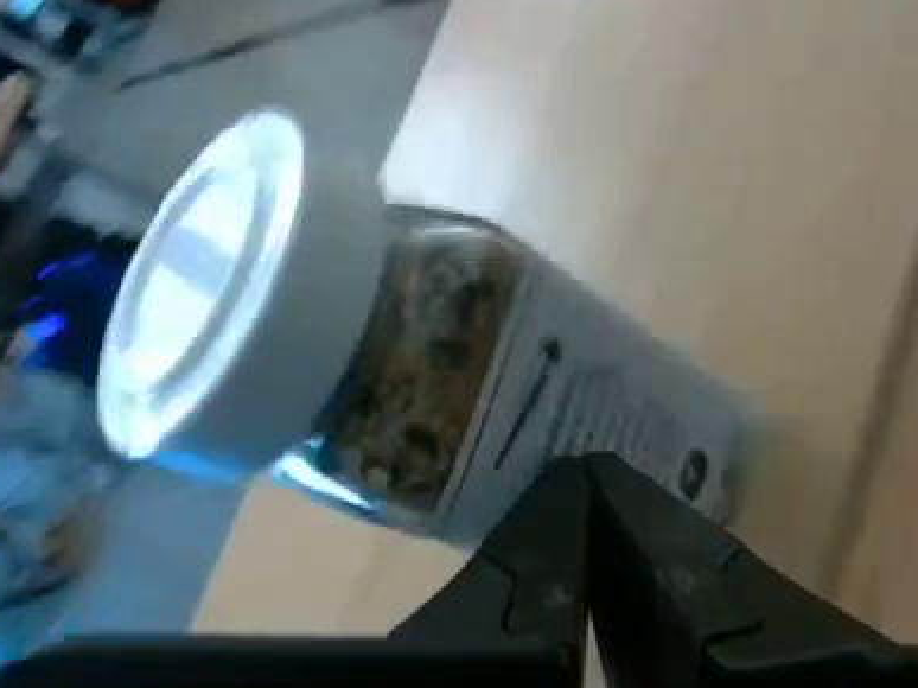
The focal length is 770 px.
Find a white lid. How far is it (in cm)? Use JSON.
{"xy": [250, 285], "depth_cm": 8.8}
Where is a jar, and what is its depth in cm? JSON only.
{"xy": [354, 347], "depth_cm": 9.3}
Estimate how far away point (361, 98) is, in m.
2.597
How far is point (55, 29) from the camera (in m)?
4.065
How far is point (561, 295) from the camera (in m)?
0.108
